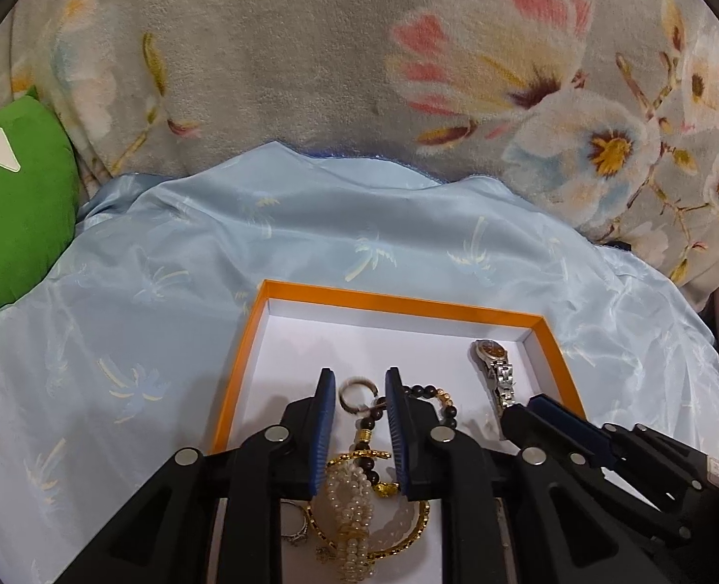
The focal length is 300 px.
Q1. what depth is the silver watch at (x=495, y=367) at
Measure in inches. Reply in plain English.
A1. The silver watch at (x=495, y=367) sits about 7.3 inches away.

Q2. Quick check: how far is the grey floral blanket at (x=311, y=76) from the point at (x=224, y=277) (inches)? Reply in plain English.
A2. They're about 7.2 inches apart.

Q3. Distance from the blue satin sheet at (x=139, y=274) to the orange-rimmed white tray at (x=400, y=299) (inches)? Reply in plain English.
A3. About 7.7 inches, straight-line.

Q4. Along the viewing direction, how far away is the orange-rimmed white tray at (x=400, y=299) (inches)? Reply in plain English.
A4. About 7.5 inches from the camera.

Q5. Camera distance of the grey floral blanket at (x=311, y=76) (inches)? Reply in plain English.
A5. 8.3 inches or so.

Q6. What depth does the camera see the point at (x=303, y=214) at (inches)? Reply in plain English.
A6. Somewhere near 9.2 inches.

